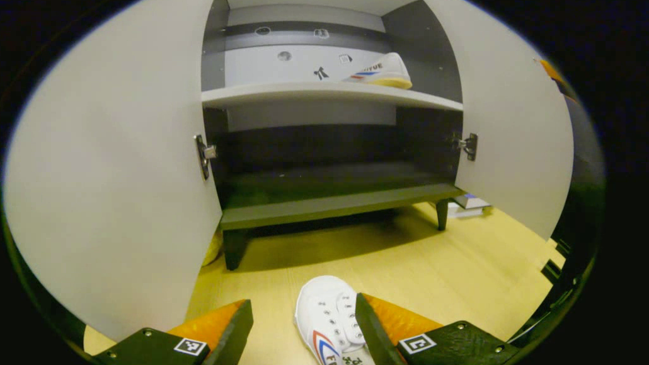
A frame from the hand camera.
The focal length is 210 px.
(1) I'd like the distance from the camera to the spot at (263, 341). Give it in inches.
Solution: 6.7 in.
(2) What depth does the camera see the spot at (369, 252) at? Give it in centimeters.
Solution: 34.7 cm.
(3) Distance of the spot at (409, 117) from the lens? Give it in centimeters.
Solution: 52.7 cm.
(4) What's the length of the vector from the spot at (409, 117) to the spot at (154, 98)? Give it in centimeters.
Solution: 58.5 cm.
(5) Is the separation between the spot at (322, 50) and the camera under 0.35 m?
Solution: Nope.
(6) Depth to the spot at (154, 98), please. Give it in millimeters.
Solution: 110 mm.
